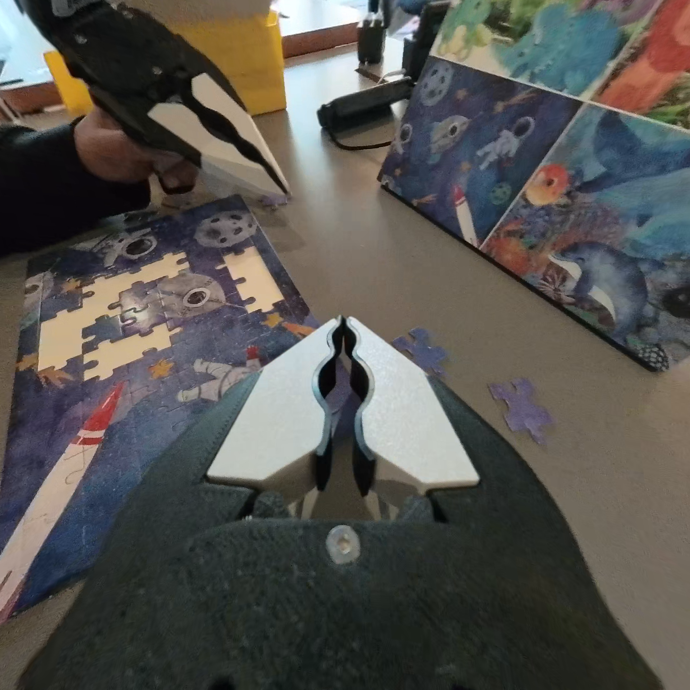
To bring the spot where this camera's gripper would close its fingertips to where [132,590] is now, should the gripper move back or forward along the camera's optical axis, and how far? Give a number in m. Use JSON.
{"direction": "back", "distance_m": 0.108}

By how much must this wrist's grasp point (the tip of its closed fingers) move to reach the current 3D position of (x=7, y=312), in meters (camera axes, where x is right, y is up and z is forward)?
(-0.285, 0.013, 0.092)

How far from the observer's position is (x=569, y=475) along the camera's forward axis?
0.159 meters

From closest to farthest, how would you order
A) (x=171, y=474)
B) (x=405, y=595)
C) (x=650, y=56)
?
(x=405, y=595) → (x=171, y=474) → (x=650, y=56)

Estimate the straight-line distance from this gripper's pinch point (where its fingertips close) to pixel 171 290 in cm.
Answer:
18.1

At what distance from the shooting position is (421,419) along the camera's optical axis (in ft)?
0.259

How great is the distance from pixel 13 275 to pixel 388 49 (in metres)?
0.753

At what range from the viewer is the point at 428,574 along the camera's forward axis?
0.153 ft

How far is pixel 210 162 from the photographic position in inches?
8.37

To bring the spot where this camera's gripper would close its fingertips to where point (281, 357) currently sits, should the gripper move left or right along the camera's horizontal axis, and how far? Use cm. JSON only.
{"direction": "left", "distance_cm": 2.3}

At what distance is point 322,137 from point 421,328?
339mm

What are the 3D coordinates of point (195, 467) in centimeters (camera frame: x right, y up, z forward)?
(-3.4, -2.8, 6.6)

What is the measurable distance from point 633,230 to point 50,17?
38.8 centimetres

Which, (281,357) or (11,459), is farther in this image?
(11,459)

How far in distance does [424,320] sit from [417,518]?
0.179 metres

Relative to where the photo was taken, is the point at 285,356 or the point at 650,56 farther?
the point at 650,56

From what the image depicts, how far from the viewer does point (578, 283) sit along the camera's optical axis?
207 mm

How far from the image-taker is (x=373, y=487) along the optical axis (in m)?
0.075

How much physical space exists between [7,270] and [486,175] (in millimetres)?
445

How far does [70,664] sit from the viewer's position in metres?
0.040

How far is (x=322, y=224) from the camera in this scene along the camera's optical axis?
293 millimetres

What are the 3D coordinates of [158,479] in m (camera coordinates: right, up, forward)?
(-0.041, -0.030, 0.064)

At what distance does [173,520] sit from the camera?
57 mm

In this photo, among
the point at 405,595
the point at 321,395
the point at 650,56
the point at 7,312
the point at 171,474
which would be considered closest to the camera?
the point at 405,595

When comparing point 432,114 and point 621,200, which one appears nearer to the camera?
point 621,200

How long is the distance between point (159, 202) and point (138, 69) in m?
0.156

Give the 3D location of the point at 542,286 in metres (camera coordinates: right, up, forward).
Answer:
(0.153, 0.045, 0.224)
